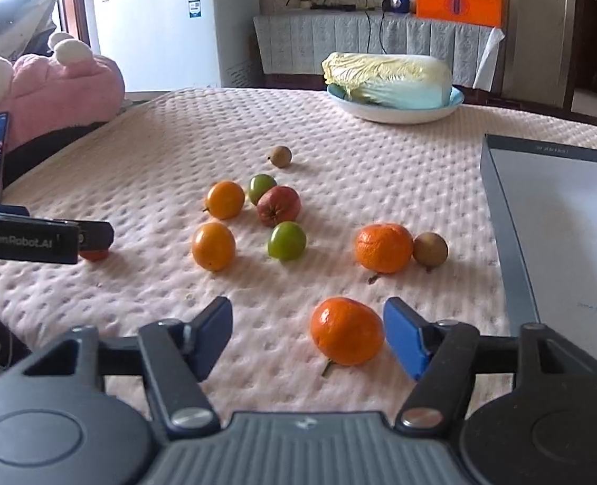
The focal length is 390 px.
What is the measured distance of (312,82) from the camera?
1889 millimetres

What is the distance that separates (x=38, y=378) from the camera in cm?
6.0

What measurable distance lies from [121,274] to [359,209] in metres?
0.204

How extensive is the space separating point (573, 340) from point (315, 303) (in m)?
0.169

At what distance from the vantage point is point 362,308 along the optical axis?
0.200 metres

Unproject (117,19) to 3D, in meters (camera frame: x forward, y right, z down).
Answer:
(1.737, -1.015, -1.203)

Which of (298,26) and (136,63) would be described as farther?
(136,63)

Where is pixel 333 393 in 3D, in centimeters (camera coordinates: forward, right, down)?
(19.3, 1.8, 7.9)

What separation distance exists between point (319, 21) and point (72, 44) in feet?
4.949

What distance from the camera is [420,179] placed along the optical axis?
1.231 feet

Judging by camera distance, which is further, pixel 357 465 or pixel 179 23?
pixel 179 23

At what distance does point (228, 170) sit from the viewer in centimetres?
41.2

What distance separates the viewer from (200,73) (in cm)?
181.6

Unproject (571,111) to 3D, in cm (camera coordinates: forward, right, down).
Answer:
(195.1, 174.5, -79.9)

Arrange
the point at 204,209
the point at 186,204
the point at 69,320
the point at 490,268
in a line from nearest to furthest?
the point at 69,320 → the point at 490,268 → the point at 204,209 → the point at 186,204

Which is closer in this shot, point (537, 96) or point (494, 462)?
point (494, 462)

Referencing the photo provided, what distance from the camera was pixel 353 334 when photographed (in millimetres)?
193

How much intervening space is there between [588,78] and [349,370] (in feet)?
12.062

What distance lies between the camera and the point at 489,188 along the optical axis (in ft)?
1.055

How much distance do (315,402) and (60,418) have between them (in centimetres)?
15.5

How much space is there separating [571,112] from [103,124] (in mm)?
2568

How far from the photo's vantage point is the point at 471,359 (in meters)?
0.075

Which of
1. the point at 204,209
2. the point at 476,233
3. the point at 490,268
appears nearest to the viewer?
the point at 490,268
